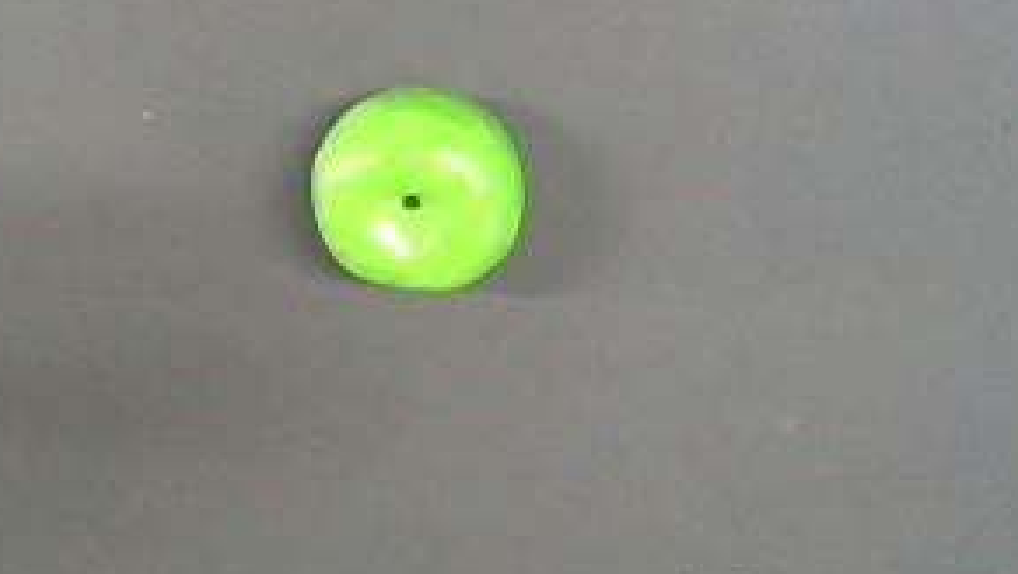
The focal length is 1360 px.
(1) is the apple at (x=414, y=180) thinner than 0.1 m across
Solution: Yes
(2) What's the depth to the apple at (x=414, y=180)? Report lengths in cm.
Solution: Depth: 47.4 cm.
